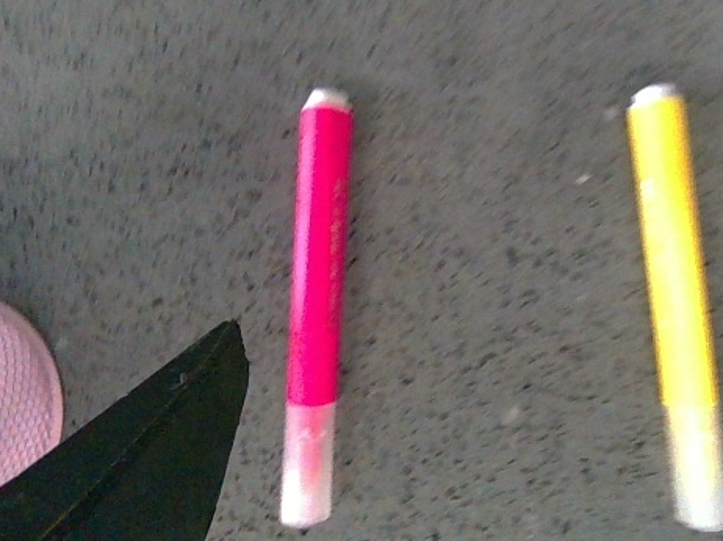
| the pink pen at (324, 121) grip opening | 0.015 metres |
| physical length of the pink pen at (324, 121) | 0.136 metres |
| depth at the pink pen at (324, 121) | 0.197 metres |
